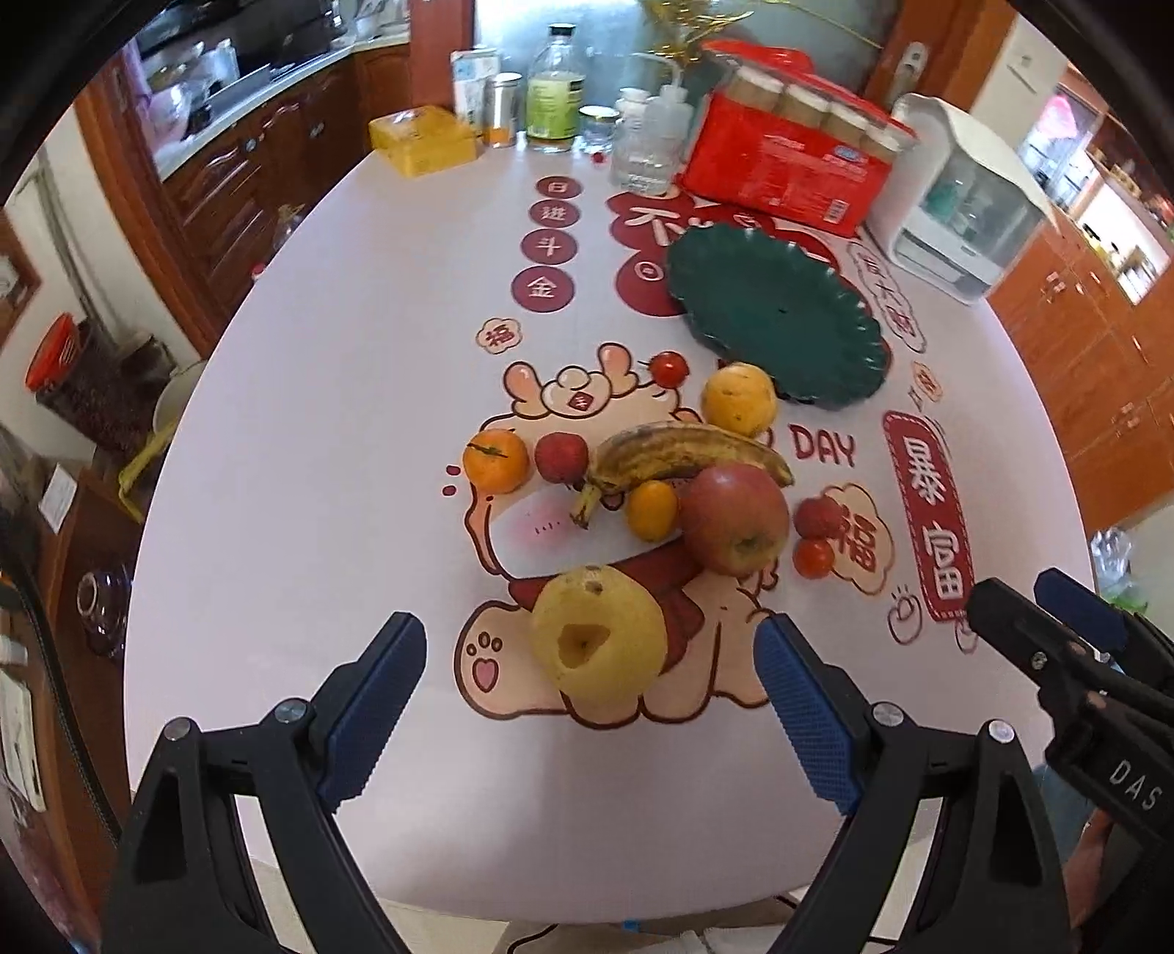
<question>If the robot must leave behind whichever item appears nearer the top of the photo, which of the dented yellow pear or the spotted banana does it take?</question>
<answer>the dented yellow pear</answer>
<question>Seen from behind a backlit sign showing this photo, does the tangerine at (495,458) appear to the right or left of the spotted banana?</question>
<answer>right</answer>
